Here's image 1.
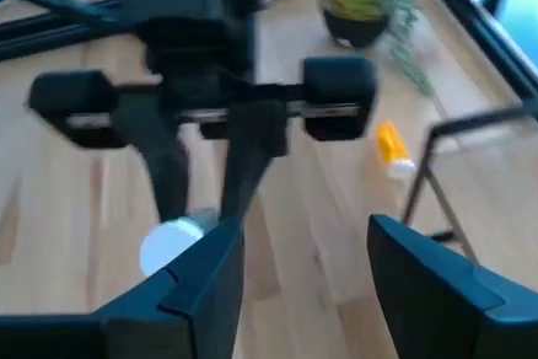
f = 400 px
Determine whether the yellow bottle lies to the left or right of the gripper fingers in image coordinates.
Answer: Right
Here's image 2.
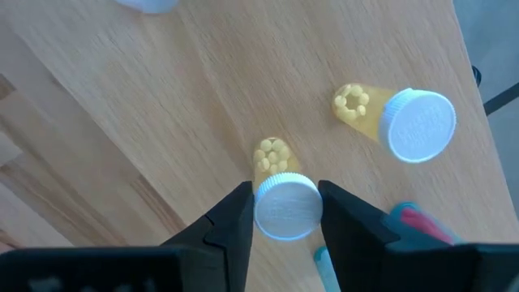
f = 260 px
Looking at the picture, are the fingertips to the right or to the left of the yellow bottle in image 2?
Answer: Left
